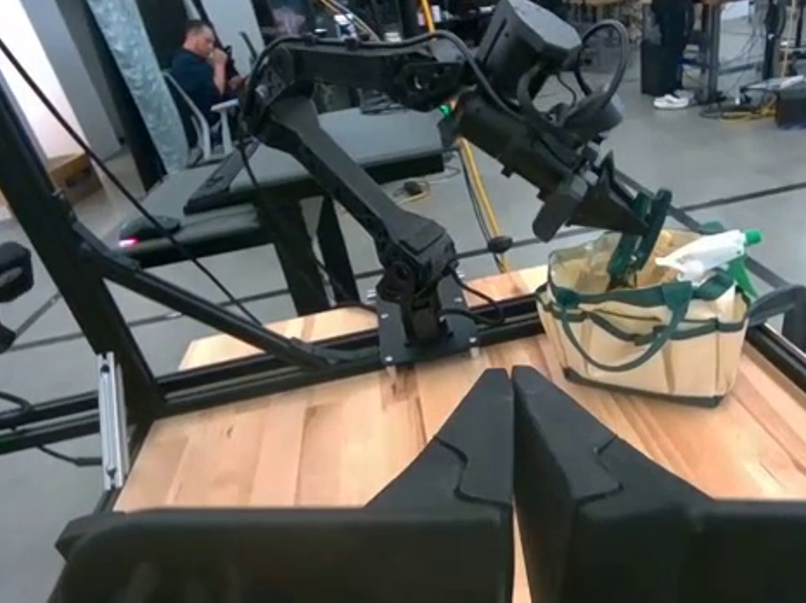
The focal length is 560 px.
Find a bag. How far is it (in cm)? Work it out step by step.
Position in the image: (646, 337)
Endpoints: (626, 391), (654, 242)
Span in pixels = sqrt((654 - 626)**2 + (391 - 242)**2) = 152 px
True span ~ 15.8 cm
Depth = focal length * true span / span in pixels = 560 * 15.8 / 152 = 58.2 cm
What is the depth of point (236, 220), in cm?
113.9
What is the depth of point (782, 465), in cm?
49.3
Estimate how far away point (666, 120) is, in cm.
463.0
